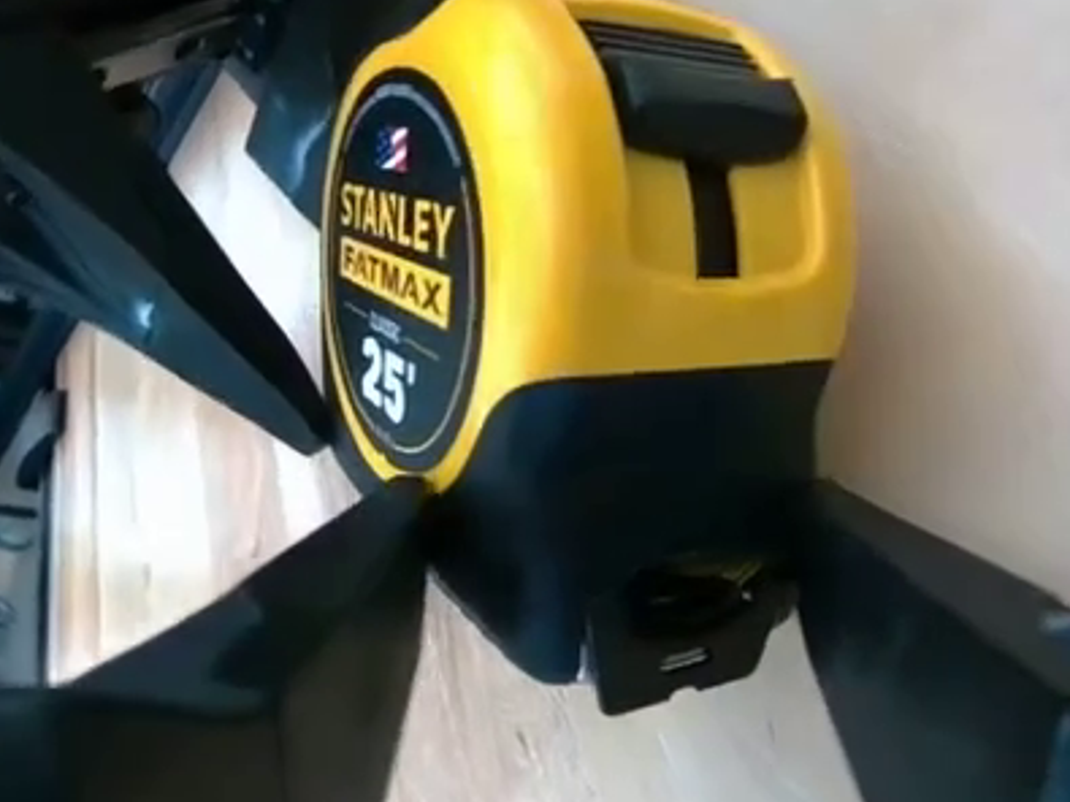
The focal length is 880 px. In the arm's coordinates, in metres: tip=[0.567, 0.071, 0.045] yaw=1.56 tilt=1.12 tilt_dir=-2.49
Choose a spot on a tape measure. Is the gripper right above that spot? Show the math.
Tape measure: at (589, 272)
Going straight down, the gripper lands at: (613, 505)
Gap right in the picture ≈ 0.025 m, after correcting for the viewing angle (in raw pixels, the point is left of the landing spot)
Gap up in the picture ≈ 0.013 m
Picture right, in the arm's axes = (cos(yaw), sin(yaw)) = (cos(1.56), sin(1.56)) = (0.011, 1.000)
Picture up, in the arm's axes = (-sin(yaw), cos(yaw)) = (-1.000, 0.011)
Move = gap right · picture right + gap up · picture up = 0.025 · (0.011, 1.000) + 0.013 · (-1.000, 0.011) = (-0.013, 0.025) m
Target = tip + move = (0.567, 0.071) + (-0.013, 0.025) = (0.554, 0.096) m
Distance to move = √((-0.013)² + 0.025²) = 0.028 m
Lined up (within 0.02 m)? 0.028 ≥ 0.02, so no
